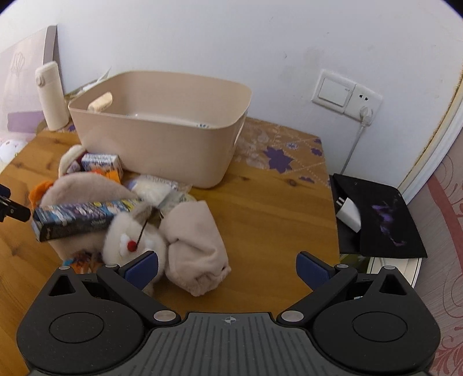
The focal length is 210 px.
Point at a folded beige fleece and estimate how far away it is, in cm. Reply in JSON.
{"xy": [197, 246], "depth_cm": 19.0}
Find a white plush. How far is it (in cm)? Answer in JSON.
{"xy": [128, 237], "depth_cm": 18.0}
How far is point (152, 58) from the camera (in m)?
0.419
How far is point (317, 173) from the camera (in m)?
0.407
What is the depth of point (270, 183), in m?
0.362
